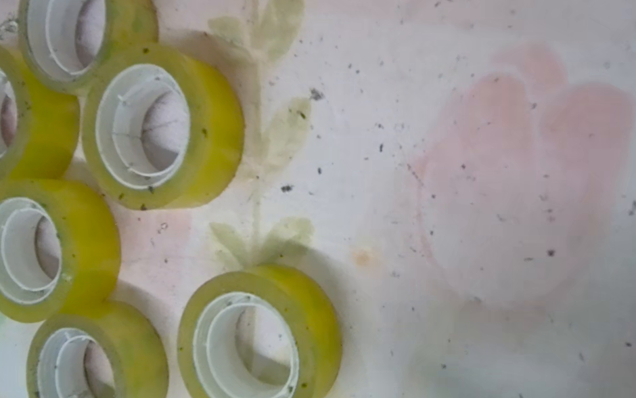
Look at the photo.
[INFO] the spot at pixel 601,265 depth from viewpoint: 10.9 centimetres
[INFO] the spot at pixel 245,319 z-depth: 15.7 centimetres
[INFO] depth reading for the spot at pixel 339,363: 14.0 centimetres
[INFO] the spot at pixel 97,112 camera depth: 15.8 centimetres
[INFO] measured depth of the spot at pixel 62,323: 16.7 centimetres
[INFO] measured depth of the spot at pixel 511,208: 11.9 centimetres
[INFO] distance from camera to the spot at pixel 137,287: 17.7 centimetres
